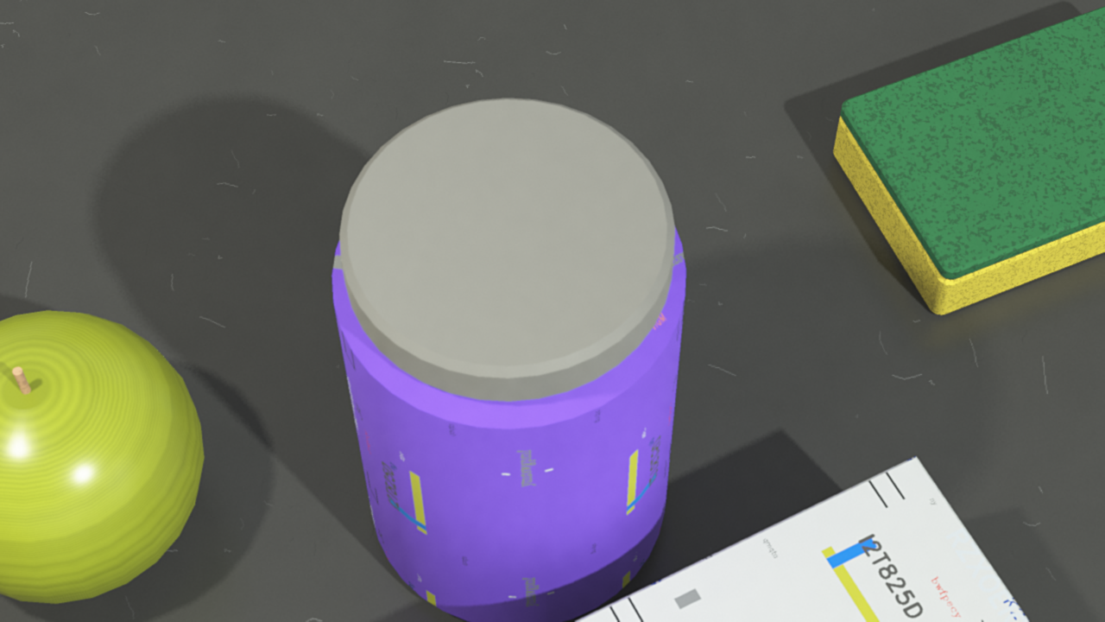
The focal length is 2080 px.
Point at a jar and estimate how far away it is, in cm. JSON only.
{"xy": [512, 355], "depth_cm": 47.3}
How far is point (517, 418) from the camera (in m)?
0.486
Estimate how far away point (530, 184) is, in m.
0.498
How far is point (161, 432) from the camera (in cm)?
56.1
